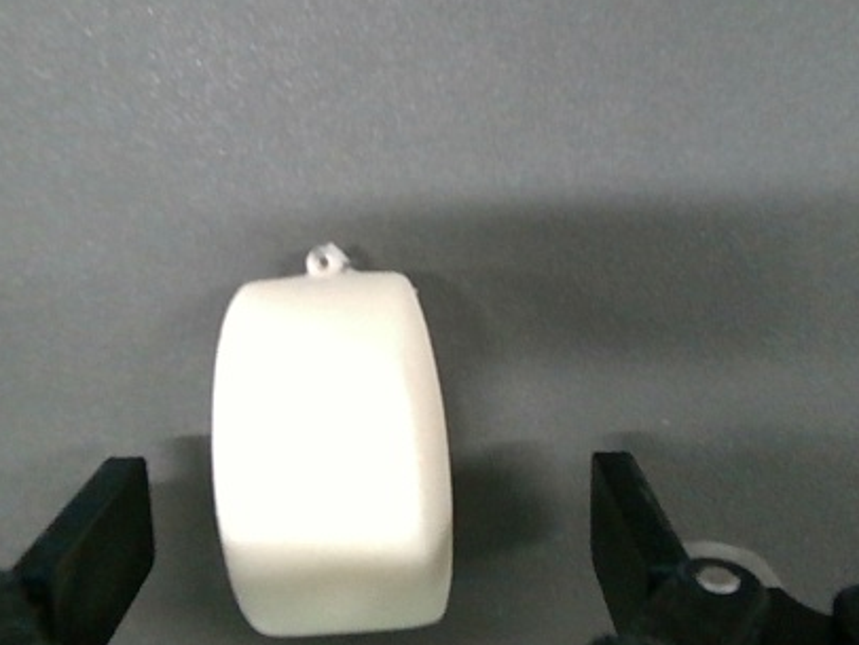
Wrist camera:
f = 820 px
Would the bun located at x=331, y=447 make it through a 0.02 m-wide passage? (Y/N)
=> N.
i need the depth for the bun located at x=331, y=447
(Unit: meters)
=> Maybe 0.125 m.
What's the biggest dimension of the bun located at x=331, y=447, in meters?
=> Estimated 0.065 m.
